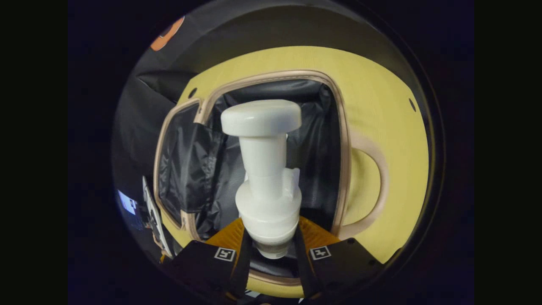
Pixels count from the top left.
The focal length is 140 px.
### From where the camera stands, is the point at <278, 231> or the point at <356, 75> closer?
The point at <278, 231>

### Let me know the depth of the point at <301, 231>. (Unit: inches)
4.3 inches

### More than 8 inches between the camera and the point at <286, 230>? (Y/N)
N

### What's the depth of the point at <374, 102> in this frame? (Unit: inches)
8.9 inches

### How far are the point at <374, 102> and the point at <356, 75> from each other? (Unit: inches)
4.0 inches

### what is distance of the point at <212, 245> to the camera
(Unit: inches)
3.2 inches

### Say the depth of the point at <282, 149>. (Unit: inches)
2.7 inches

### How far are the point at <282, 149> and the point at <301, 231> from each other? (Unit: inches)
3.5 inches

